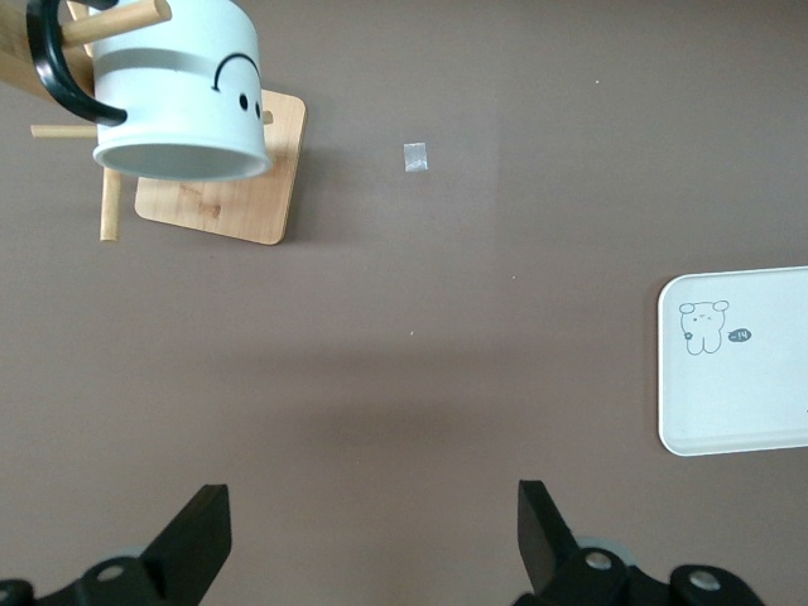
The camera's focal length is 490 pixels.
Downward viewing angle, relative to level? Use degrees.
84 deg.

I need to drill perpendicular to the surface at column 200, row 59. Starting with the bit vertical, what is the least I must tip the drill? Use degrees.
38 deg.

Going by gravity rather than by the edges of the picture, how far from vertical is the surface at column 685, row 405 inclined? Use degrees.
89 deg.

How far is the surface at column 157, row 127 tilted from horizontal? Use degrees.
14 deg.

